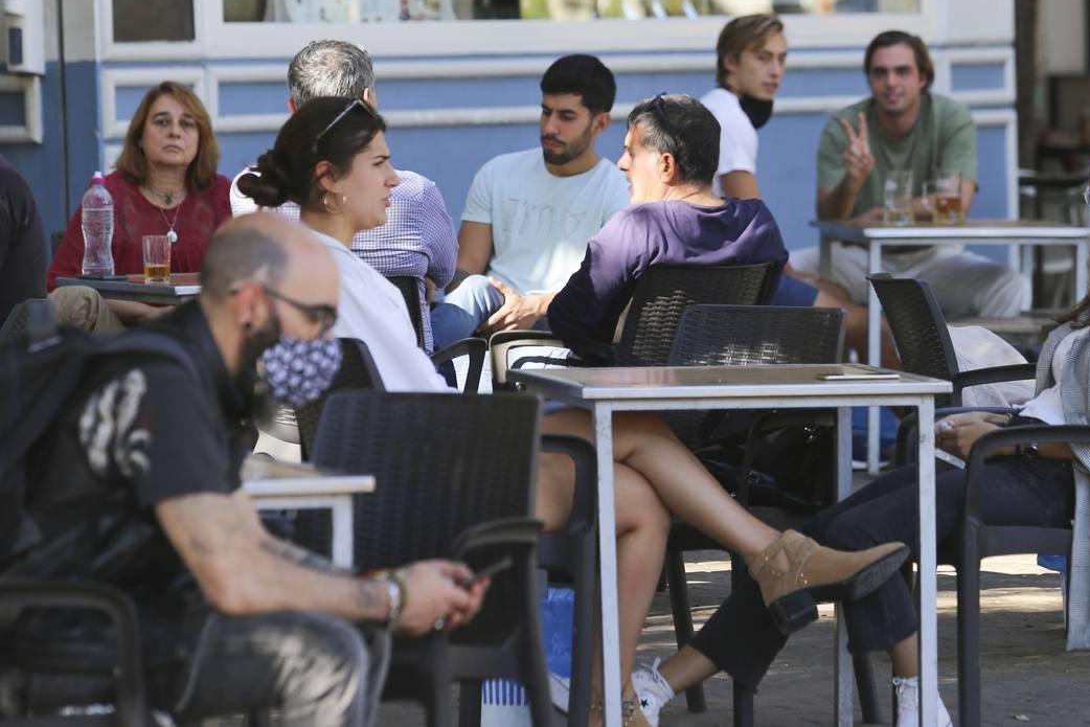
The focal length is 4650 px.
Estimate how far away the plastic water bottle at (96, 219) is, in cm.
1419.5
